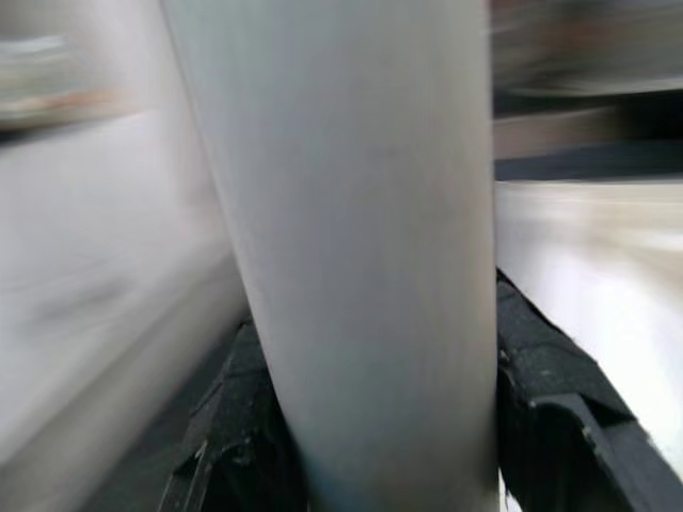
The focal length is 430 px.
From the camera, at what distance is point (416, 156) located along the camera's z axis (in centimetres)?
5.1

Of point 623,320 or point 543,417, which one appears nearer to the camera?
point 543,417

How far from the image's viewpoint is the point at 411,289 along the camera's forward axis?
5.2cm

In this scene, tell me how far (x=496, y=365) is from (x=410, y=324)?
0.018 m

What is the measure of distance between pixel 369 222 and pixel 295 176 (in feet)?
0.034

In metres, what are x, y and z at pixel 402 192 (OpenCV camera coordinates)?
(0.007, -0.007, 0.050)

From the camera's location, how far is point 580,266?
0.298m

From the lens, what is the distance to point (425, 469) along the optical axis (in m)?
0.060

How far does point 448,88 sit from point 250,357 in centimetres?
4.9

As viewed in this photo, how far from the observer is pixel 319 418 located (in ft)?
0.192

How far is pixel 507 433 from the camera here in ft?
0.205

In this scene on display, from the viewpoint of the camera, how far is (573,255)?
0.309m

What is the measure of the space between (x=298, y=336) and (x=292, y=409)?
0.041 ft

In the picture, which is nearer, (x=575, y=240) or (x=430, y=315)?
(x=430, y=315)

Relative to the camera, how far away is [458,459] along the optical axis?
0.061 metres

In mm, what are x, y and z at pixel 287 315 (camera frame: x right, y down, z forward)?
(-7, 8, 55)

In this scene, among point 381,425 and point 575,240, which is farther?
point 575,240

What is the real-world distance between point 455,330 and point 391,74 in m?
0.032

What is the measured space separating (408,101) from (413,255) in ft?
0.059

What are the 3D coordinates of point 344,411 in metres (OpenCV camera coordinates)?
(0.001, 0.021, 0.057)

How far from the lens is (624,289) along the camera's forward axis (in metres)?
0.273
